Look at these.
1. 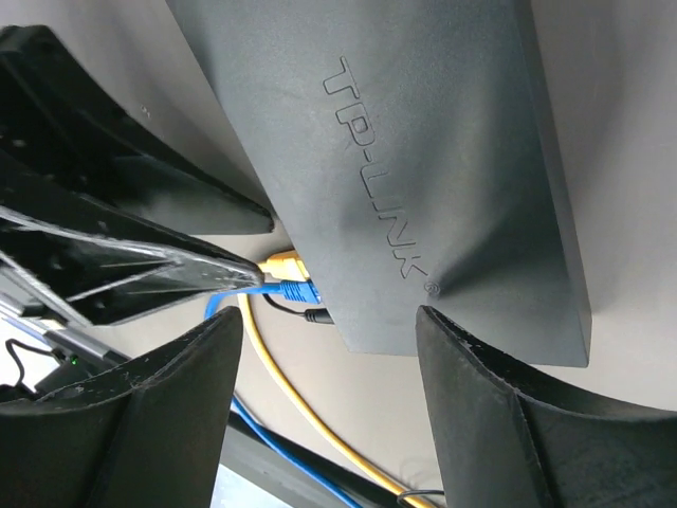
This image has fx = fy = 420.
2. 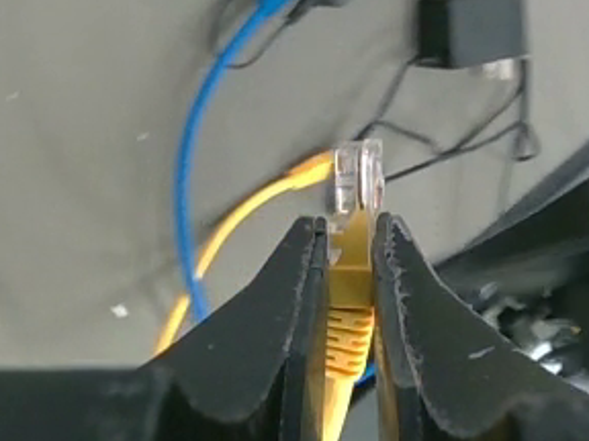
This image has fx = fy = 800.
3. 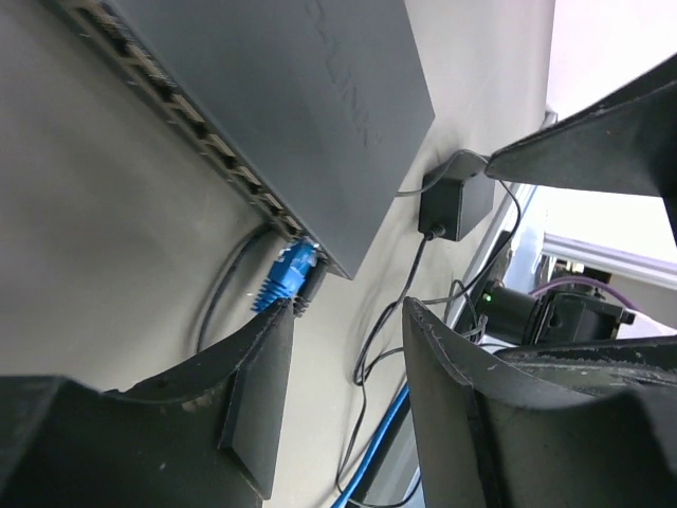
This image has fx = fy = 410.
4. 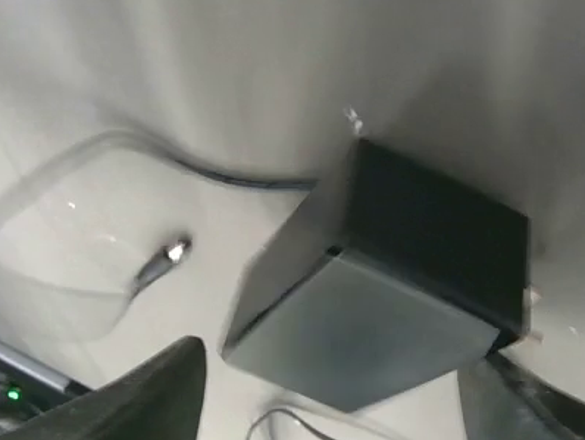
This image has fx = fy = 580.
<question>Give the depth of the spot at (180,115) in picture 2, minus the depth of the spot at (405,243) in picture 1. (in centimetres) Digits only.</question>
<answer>26.7</answer>
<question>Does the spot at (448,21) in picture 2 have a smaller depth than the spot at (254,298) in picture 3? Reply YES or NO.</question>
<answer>NO.</answer>
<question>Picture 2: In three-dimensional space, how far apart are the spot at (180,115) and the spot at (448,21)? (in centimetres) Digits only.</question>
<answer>17.3</answer>
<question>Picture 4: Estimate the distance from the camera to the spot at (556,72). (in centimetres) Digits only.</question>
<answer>10.6</answer>
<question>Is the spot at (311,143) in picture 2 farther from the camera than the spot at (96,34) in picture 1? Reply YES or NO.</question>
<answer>YES.</answer>
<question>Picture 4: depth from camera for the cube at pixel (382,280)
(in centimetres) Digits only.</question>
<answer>10.7</answer>
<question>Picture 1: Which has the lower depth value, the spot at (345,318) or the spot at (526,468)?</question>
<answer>spot at (526,468)</answer>
